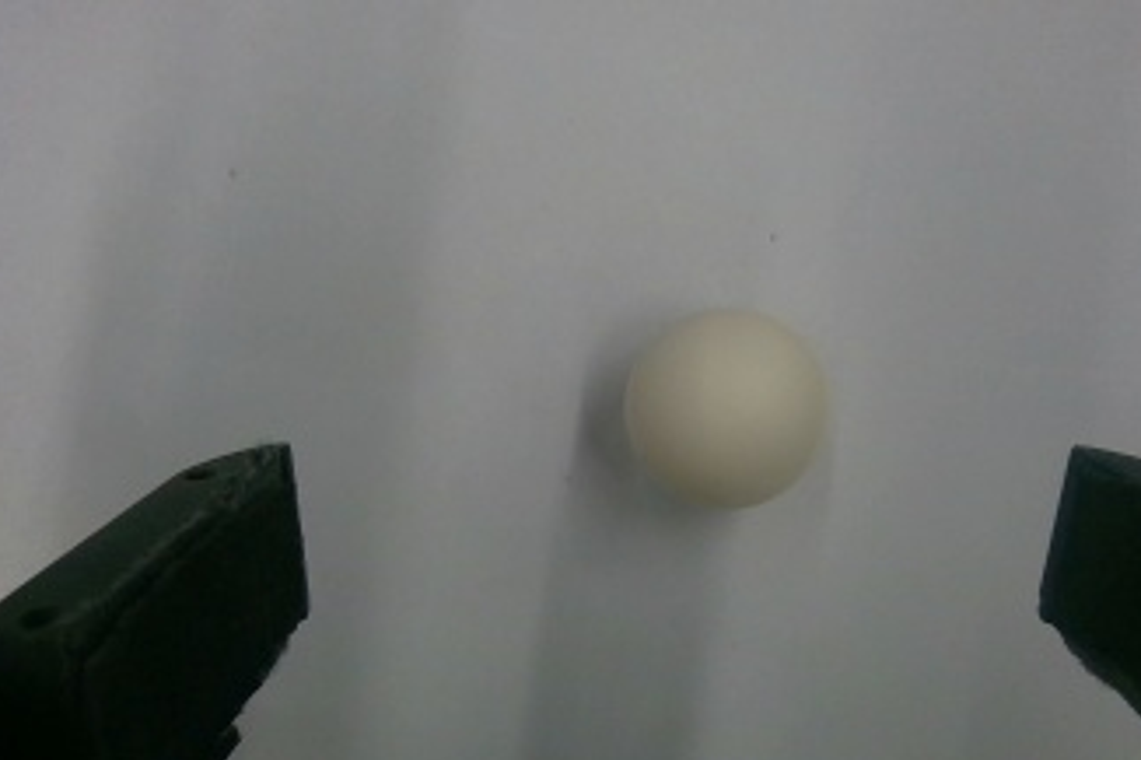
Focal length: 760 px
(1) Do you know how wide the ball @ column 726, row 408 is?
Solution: Probably around 3.9 centimeters.
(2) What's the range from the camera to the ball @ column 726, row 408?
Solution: Around 14.0 centimeters.
